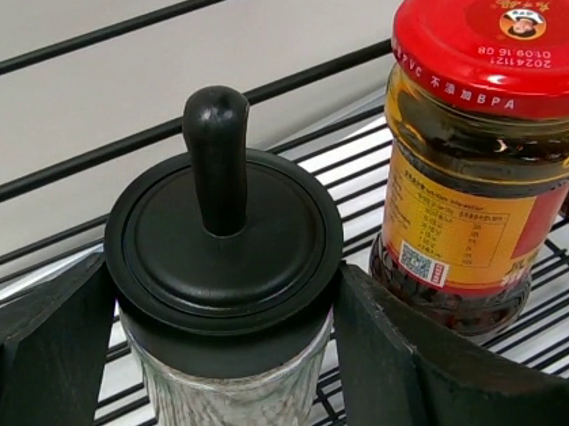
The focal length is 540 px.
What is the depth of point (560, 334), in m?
0.37
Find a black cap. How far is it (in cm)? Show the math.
Position in the image: (226, 234)
Edges: (155, 354), (290, 163)
Size in pixels = √((290 − 155)² + (354 − 163)²) = 234 px
Actual size ≈ 5.9 cm
Distance from the camera = focal length × actual size / size in pixels = 540 × 5.9 / 234 = 13.6 cm
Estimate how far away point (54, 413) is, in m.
0.08
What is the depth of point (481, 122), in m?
0.14
